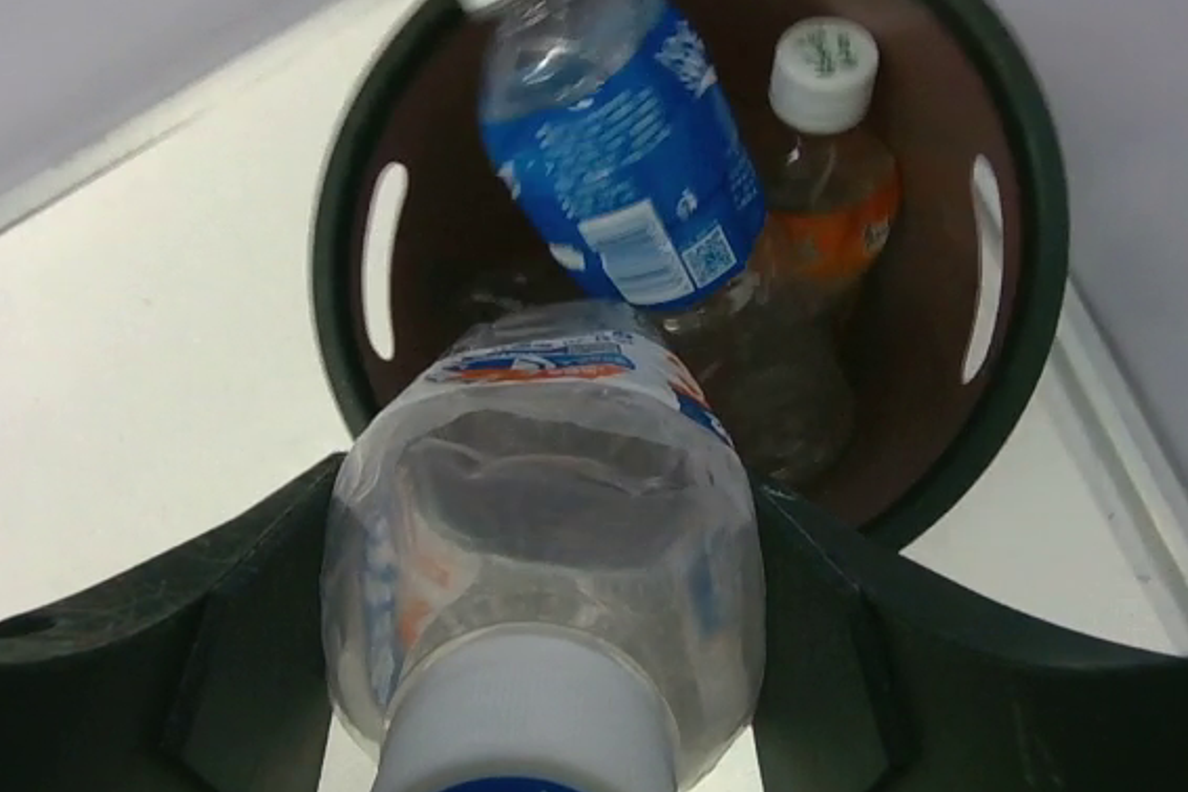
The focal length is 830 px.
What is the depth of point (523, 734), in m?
0.078
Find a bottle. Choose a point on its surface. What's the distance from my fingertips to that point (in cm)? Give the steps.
Where the fingertips would meet: at (541, 479), depth ≈ 14.9 cm
Bottle: at (542, 587), depth ≈ 9.7 cm
Ahead = object depth − fingertip depth = 9.7 − 14.9 = -5.2 cm
Right of the fingertips ≈ 0.1 cm
Down from the fingertips ≈ 0.6 cm
Total distance = √(ahead² + right² + down²) = √((-5.2)² + 0.1² + 0.6²) = 5.2 cm
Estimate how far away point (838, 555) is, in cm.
9.7
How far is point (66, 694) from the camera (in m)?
0.058
